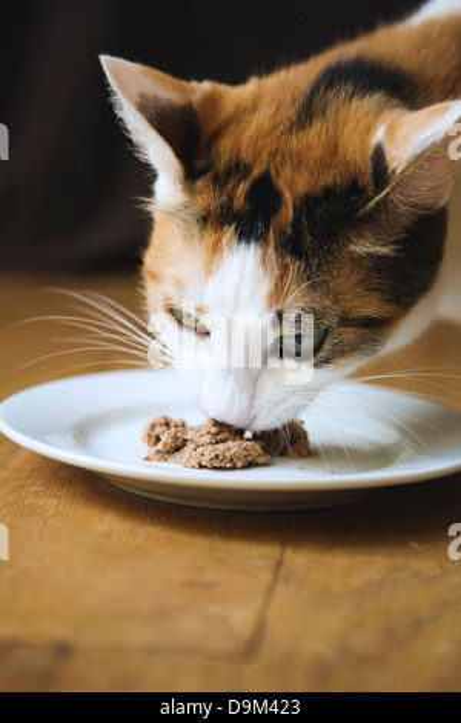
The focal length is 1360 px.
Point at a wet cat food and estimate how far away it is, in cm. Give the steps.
Pixel: (220, 445)
Opposite edges: (143, 440), (308, 446)
Apparent span = √((308 - 143)² + (446 - 440)²) = 165 px
Real span ≈ 6.2 cm
Distance = focal length × real span / apparent span = 1360 × 6.2 / 165 = 51.1 cm
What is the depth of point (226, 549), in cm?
46.8
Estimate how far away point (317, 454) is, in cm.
53.1
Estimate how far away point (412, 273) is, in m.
0.535
